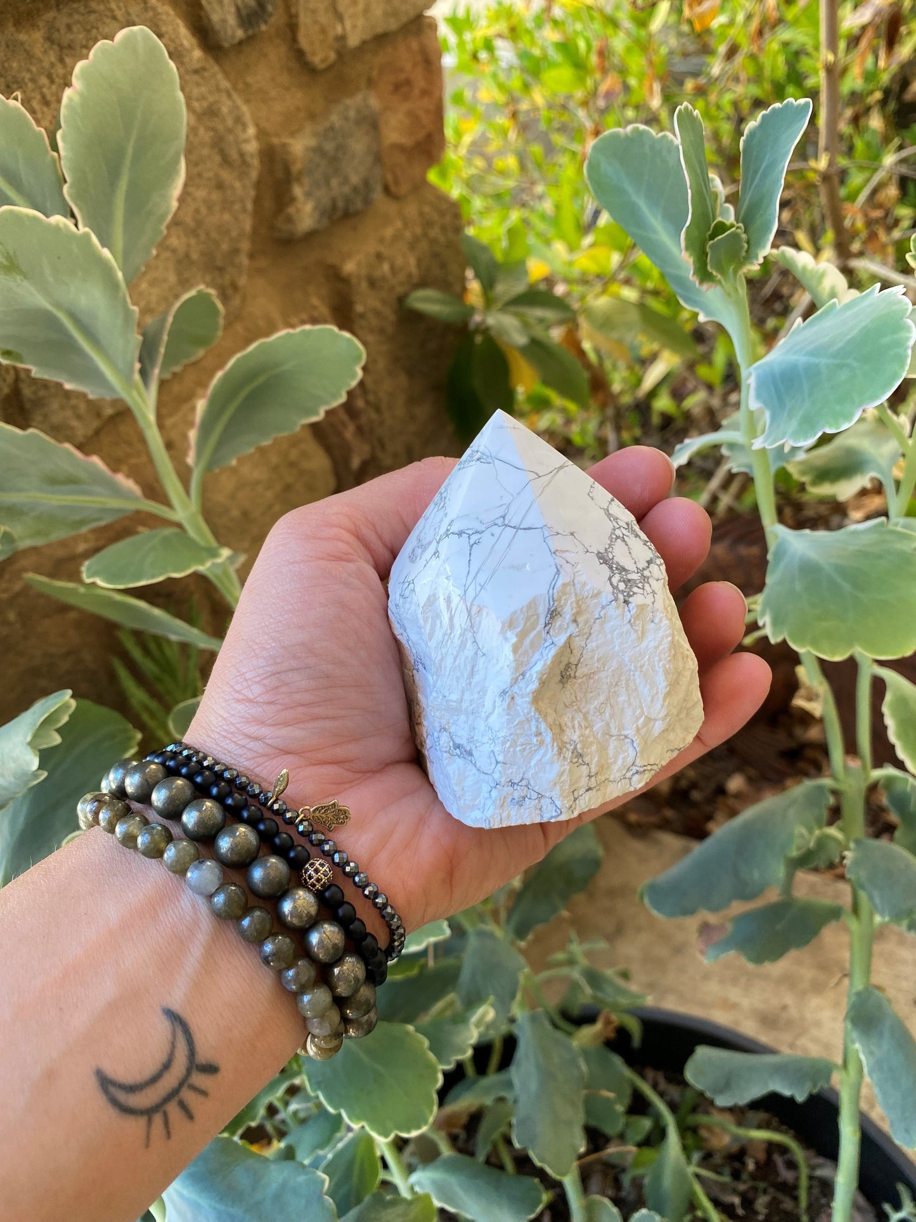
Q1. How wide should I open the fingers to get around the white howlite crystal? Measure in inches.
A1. 2.3 inches.

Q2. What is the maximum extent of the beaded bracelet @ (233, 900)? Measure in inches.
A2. 2.9 inches.

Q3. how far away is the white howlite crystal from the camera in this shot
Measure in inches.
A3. 9.6 inches.

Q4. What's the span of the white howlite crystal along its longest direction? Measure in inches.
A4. 3.4 inches.

